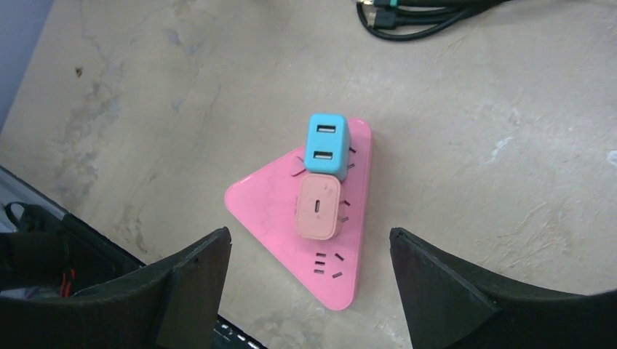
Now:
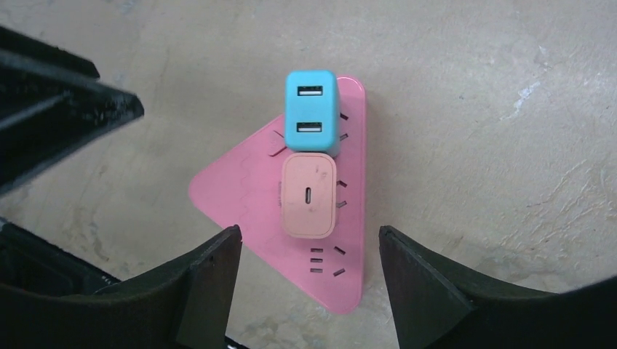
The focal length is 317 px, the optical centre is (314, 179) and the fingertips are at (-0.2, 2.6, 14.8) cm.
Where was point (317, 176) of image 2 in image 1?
[325, 192]
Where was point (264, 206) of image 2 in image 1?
[282, 214]
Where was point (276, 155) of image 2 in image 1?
[297, 175]
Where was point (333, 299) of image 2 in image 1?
[330, 300]
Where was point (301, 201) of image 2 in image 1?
[311, 210]
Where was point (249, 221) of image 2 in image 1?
[269, 226]
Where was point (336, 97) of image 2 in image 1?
[346, 134]
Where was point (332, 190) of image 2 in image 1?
[336, 203]
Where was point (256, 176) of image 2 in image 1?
[279, 190]
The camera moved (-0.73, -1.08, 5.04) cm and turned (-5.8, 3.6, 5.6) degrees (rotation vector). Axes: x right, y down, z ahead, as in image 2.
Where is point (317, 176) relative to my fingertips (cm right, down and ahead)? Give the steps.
Same point in image 1: (325, 192)
Lens distortion: small
Without the rotation = (325, 192) rotated by (5.8, -3.6, -5.6) degrees = (305, 160)
Parallax in y = 160 - 176 = -16 px
Pixels from centre = 160 - 179 = -19 px
Depth = (focal length * move down - pixels from centre * move ahead) / parallax = (317 * (-1.08) - (-19) * 5.04) / (-16) = (-342.36 - (-95.76)) / (-16) = -246.6 / (-16) = 15.4 cm
Right of the camera = (x - centre x) * depth / focal length = (317 - 314) * 15.4 / 317 = 0.1 cm
Down from the camera = (y - centre y) * depth / focal length = (176 - 179) * 15.4 / 317 = -0.1 cm
Offset = (right, down, depth) - fingertips = (0.1, -0.1, 15.4) - (-0.2, 2.6, 14.8) = (0.3, -2.7, 0.6) cm
Would closing now pinch that exact spot? no
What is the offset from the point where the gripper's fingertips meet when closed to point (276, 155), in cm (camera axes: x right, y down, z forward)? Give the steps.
Same point in image 1: (297, 175)
Lens distortion: small, but the parallax is too slight for a reliable depth
Estimated depth: about 20.1 cm
Right of the camera = (x - centre x) * depth / focal length = (276 - 314) * 20.1 / 317 = -2.4 cm
Down from the camera = (y - centre y) * depth / focal length = (155 - 179) * 20.1 / 317 = -1.5 cm
Offset = (right, down, depth) - fingertips = (-2.4, -1.5, 20.1) - (-0.2, 2.6, 14.8) = (-2.2, -4.1, 5.3) cm
Would closing now pinch that exact spot? no
